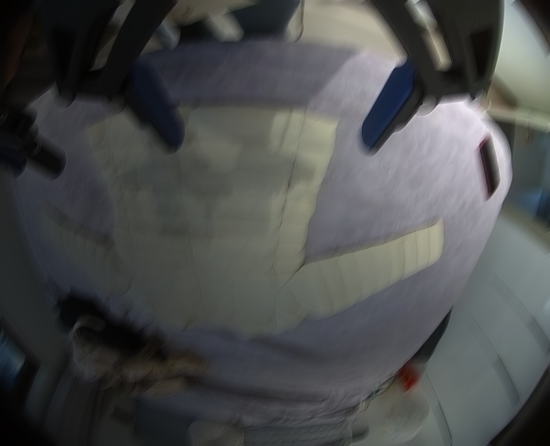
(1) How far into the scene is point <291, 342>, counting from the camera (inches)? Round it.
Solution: 22
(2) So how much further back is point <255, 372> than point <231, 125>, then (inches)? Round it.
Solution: 16
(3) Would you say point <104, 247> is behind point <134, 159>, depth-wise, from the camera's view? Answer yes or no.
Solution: Yes.
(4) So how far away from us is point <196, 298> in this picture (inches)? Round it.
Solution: 17
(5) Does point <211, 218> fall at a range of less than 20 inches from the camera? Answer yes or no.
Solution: Yes.
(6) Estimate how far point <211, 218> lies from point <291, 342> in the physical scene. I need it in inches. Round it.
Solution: 19
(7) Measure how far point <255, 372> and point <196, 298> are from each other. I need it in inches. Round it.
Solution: 20
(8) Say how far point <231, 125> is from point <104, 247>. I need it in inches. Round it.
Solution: 16
